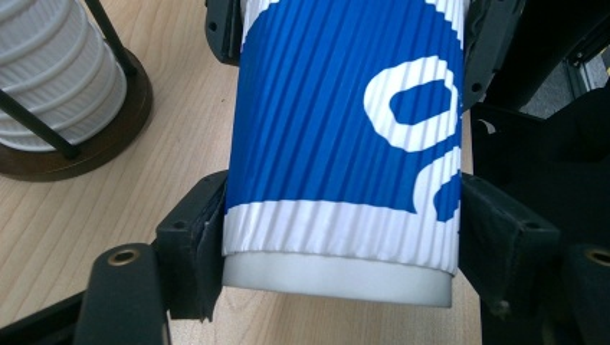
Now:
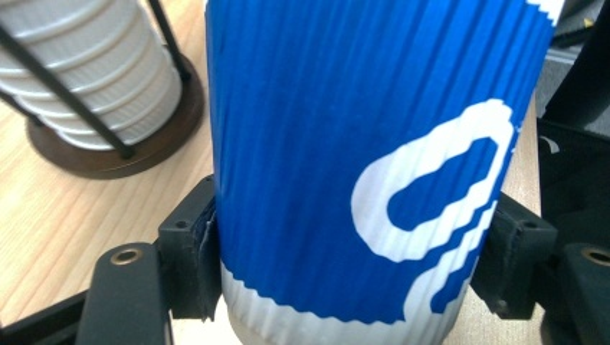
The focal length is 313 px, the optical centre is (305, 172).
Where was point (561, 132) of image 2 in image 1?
[499, 115]
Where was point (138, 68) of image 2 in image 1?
[77, 64]
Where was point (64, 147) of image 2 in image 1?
[0, 150]
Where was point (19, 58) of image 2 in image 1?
out of view
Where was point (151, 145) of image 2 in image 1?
[98, 144]
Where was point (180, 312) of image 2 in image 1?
on the gripper
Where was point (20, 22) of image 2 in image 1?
out of view
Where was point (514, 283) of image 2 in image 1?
on the gripper
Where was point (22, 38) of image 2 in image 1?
out of view
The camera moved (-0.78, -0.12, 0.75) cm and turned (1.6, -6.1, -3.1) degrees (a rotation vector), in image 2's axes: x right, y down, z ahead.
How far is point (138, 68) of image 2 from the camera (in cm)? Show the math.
Same point in image 1: (77, 64)
Lens distortion: small
Without the rotation = (77, 64) rotated by (-1.6, 6.1, 3.1) degrees = (132, 70)
Parallax in x = 132 - 138 = -6 px, too small to triangulate
Depth by eye ≈ 15.7 cm
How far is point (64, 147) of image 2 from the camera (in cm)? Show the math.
Same point in image 1: (0, 150)
Lens distortion: small
Without the rotation = (0, 150) rotated by (-1.6, 6.1, 3.1) degrees = (61, 146)
Parallax in x = 61 - 64 = -3 px, too small to triangulate
Depth by eye ≈ 18.4 cm
